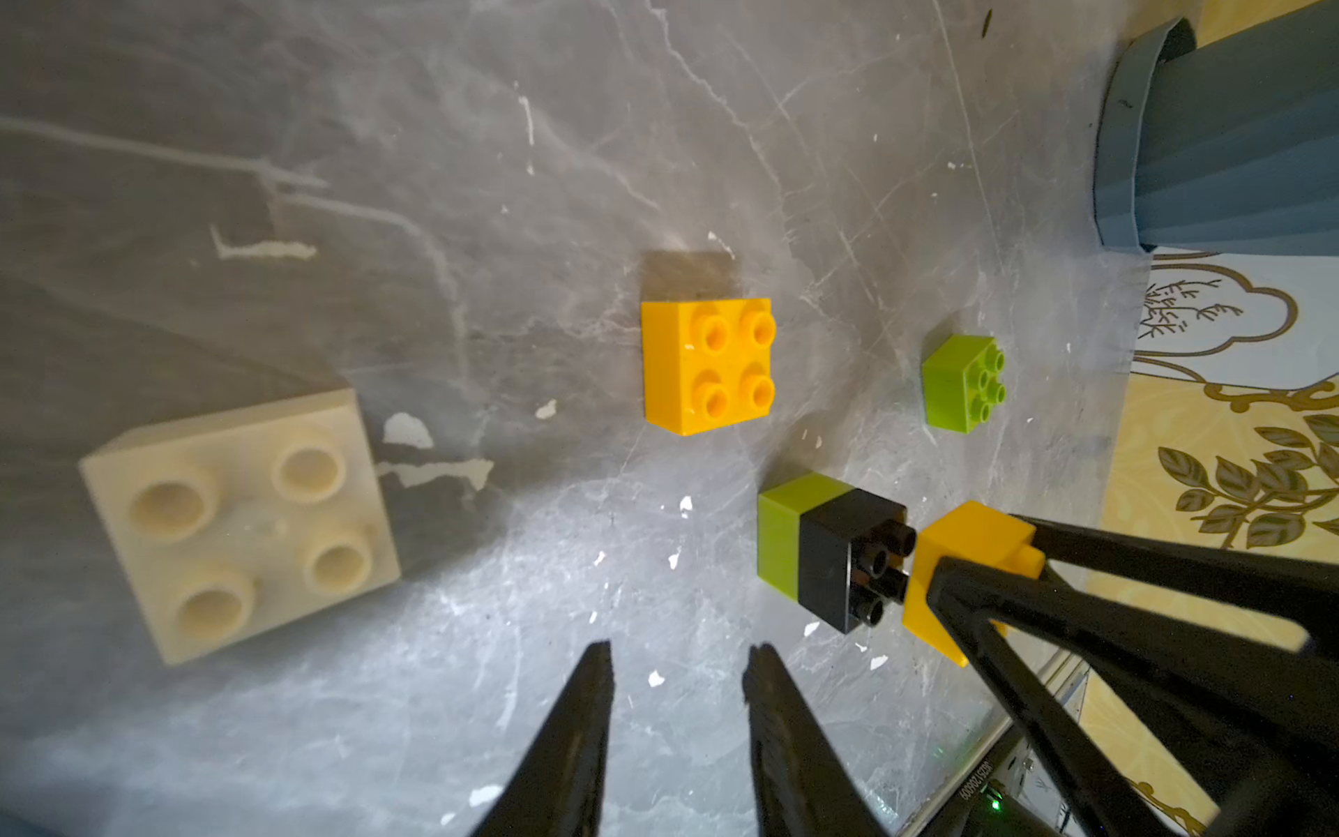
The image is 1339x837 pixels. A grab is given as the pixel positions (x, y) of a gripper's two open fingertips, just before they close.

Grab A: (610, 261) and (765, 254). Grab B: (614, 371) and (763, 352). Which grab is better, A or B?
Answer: B

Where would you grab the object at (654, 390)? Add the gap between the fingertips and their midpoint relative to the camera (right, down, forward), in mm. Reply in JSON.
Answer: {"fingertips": [[621, 473], [759, 254]], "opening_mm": 74, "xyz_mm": [7, -13, 133]}

